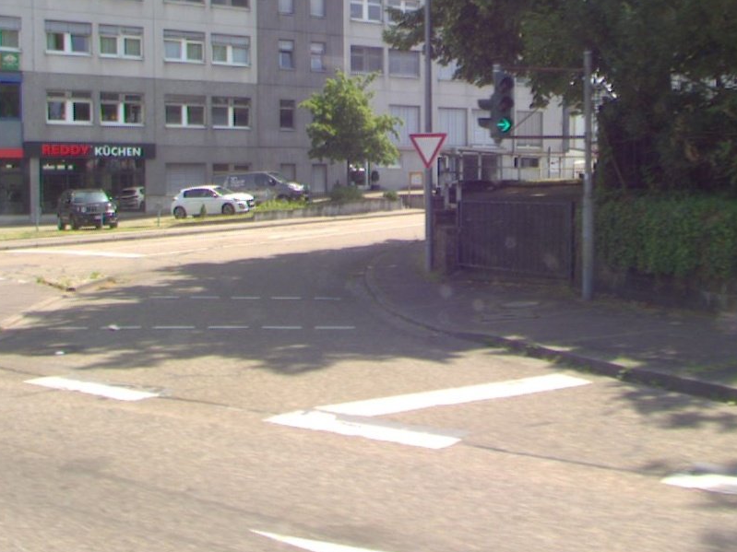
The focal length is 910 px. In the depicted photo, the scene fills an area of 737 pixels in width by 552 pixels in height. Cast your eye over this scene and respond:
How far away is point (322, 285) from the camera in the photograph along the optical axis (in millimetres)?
18350

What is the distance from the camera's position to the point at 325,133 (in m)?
46.7

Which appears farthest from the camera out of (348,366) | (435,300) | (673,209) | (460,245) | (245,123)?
(245,123)

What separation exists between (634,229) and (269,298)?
6.54m

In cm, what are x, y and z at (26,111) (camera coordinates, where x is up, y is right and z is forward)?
(791, -1704, 4570)

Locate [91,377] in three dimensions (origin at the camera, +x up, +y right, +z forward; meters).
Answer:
(-0.90, -2.57, 8.72)

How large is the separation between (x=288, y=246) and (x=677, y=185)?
53.3 feet

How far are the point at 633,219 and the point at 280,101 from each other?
4136 centimetres

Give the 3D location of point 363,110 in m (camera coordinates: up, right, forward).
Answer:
(8.17, -0.20, 46.03)

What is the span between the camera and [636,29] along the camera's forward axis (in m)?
11.2

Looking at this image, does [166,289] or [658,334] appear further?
[166,289]

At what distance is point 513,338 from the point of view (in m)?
9.99

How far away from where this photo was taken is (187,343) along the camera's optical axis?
10.8m

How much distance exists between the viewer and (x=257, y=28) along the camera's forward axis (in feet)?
167

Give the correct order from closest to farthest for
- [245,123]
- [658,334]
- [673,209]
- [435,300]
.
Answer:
[658,334], [673,209], [435,300], [245,123]

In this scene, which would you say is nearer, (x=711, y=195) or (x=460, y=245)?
(x=711, y=195)

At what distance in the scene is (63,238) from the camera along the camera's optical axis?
113 ft

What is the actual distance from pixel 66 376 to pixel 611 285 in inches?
316

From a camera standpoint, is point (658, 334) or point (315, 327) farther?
point (315, 327)

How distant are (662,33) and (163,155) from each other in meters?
40.1

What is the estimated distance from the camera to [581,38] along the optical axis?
42.8 ft

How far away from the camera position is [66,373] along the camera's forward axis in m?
8.90

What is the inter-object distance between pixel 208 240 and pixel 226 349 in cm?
2169
